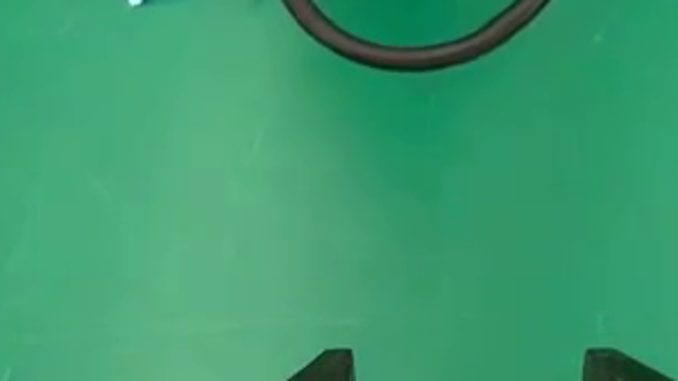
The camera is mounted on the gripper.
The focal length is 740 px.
(1) Tell me how far into the scene the spot at x=128, y=19 sits, measured from the camera. Give it in inches.
Solution: 12.3 in
(2) The spot at x=511, y=209 is how far from the camera in inches?
Solution: 11.2 in
(3) Let me know the depth of the spot at x=171, y=255. Give it in inches.
Solution: 10.7 in
(4) Say how far the spot at x=511, y=209 is from the spot at x=431, y=212. Give it in inches.
Solution: 1.2 in
(5) the depth at the spot at x=3, y=243 in inches?
Solution: 10.8 in
(6) Give the depth of the spot at x=670, y=264 relative to the camera. Give it in inches.
Solution: 10.9 in
(7) How far away from the viewer does the spot at x=91, y=182 sit in inches?
Solution: 11.2 in
(8) what depth is the spot at x=431, y=212 at
Give it in inches.
Solution: 11.1 in
